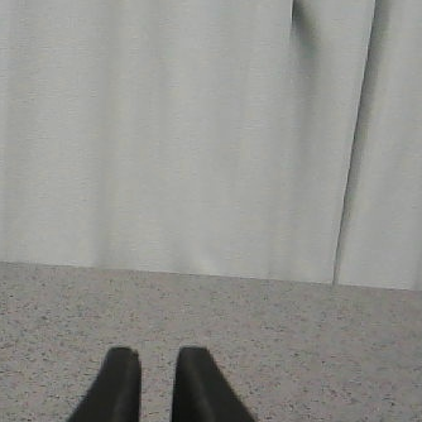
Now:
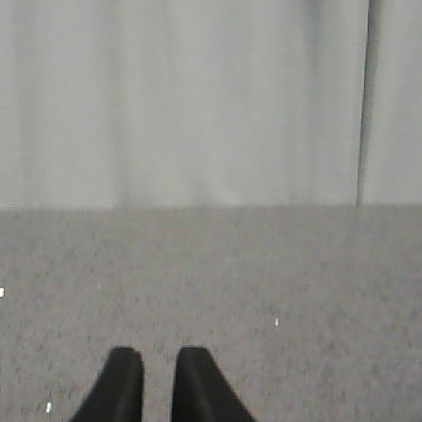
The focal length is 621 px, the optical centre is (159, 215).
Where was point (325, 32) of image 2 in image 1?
[315, 112]
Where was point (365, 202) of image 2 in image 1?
[341, 283]
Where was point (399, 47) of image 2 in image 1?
[386, 134]
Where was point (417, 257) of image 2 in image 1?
[390, 347]
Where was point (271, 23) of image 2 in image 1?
[263, 100]
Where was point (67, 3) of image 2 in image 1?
[64, 63]
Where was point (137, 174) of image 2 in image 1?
[118, 234]
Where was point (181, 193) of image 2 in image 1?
[161, 256]
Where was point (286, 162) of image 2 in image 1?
[267, 234]
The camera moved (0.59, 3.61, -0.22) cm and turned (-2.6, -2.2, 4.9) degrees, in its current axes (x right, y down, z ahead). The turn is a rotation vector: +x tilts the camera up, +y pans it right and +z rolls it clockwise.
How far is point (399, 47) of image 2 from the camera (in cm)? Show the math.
In image 1: (386, 134)
Lens distortion: small
Corrected for the turn = (386, 134) rotated by (2.6, 2.2, -4.9) degrees = (406, 83)
Parallax in y = 83 - 47 = 36 px
Pixels from centre = 83 - 215 = -132 px
Depth = (focal length · move down - pixels from centre · move ahead) / parallax = (621 · 3.61 - (-132) · (-0.22)) / 36 = (2241.81 - 29.04) / 36 = 2212.77 / 36 = 61.5 cm
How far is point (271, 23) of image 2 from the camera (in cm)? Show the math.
In image 1: (263, 100)
Lens distortion: small
Corrected for the turn = (263, 100) rotated by (2.6, 2.2, -4.9) degrees = (277, 60)
Parallax in y = 60 - 23 = 37 px
Pixels from centre = 60 - 215 = -155 px
Depth = (focal length · move down - pixels from centre · move ahead) / parallax = (621 · 3.61 - (-155) · (-0.22)) / 37 = (2241.81 - 34.1) / 37 = 2207.71 / 37 = 59.7 cm
